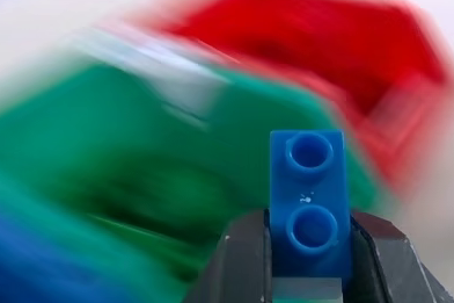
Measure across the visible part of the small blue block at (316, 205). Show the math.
Physical span ~ 1.5 cm
Opposite edges: (270, 205), (349, 205)
Span in the image = 349 - 270 = 79 px
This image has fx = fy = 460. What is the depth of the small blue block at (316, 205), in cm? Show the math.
Depth = focal length * physical span / span in the image = 460 * 1.5 / 79 = 8.7 cm
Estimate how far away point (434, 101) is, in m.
0.284
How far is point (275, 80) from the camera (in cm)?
21.3
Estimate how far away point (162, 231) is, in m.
0.229
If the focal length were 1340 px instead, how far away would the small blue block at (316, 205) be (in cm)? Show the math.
Depth = focal length * physical span / span in the image = 1340 * 1.5 / 79 = 25.4 cm
